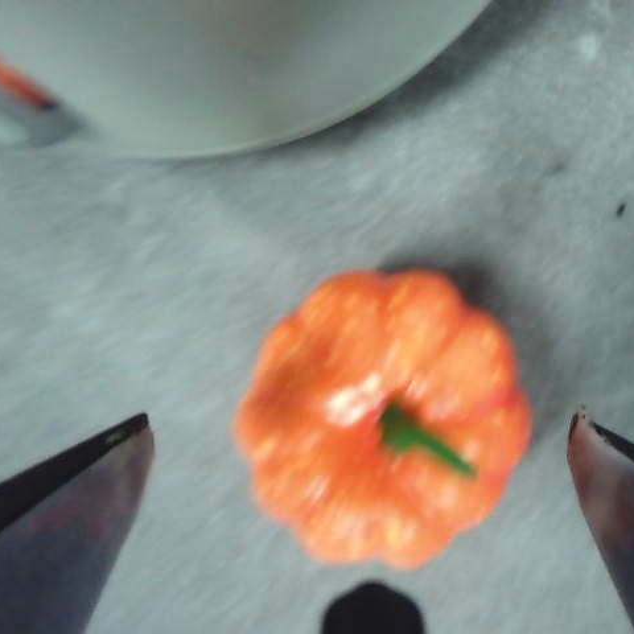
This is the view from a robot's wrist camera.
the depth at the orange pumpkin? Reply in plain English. Roughly 15.7 cm from the viewpoint.
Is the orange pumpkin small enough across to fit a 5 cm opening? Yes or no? No
